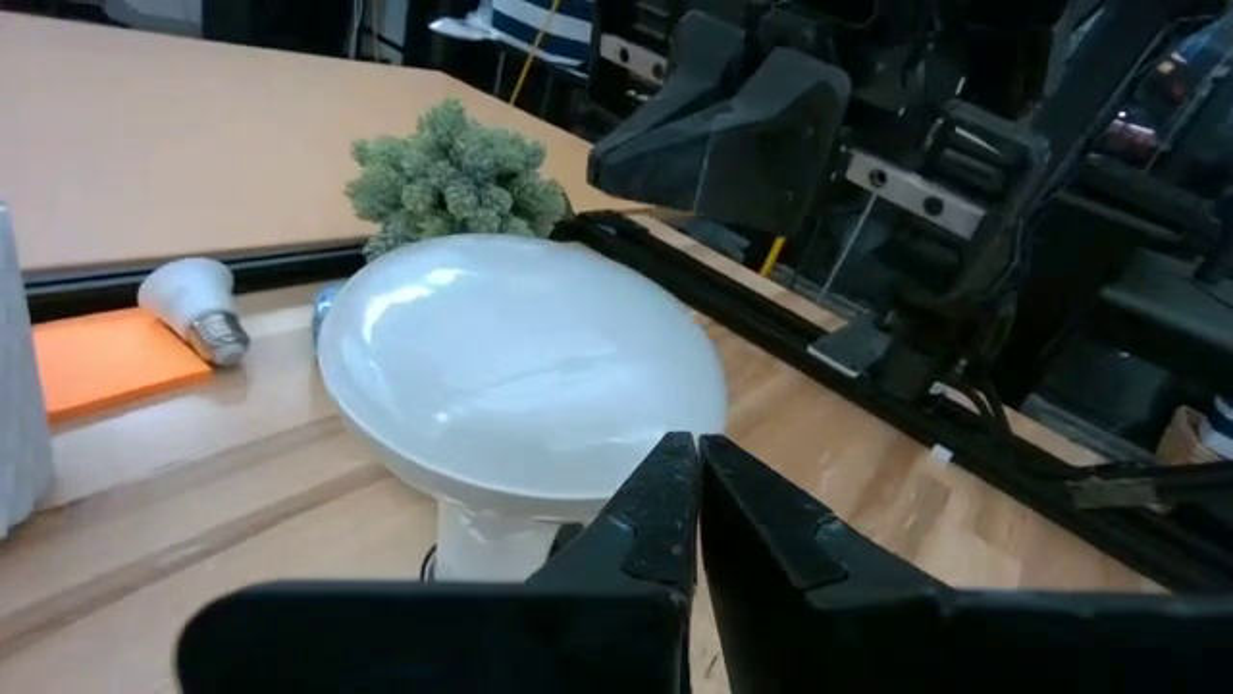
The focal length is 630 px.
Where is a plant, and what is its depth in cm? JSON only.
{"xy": [447, 182], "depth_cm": 39.1}
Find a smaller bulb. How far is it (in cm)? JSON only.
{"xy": [185, 288], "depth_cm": 34.7}
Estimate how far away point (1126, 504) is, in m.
0.441
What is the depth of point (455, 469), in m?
0.123
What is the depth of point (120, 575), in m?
0.238
